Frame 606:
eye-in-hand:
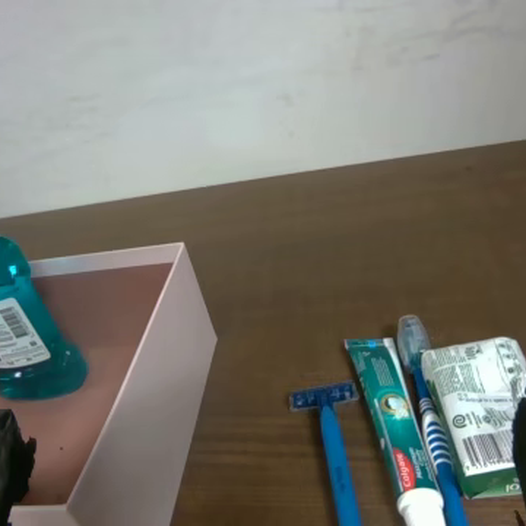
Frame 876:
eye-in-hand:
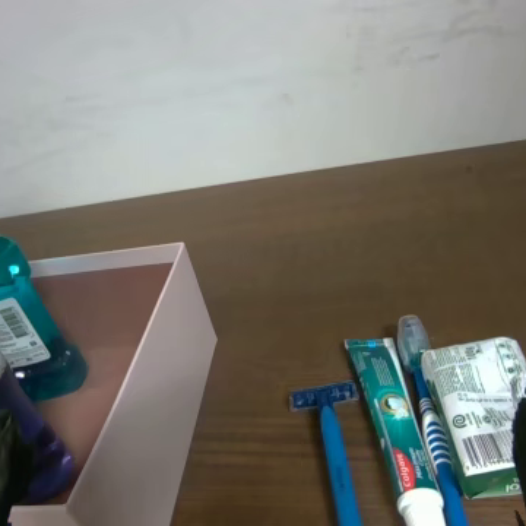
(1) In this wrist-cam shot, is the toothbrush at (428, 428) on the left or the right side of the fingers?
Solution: Right
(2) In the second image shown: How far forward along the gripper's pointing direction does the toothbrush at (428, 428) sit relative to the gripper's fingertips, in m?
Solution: 0.125 m
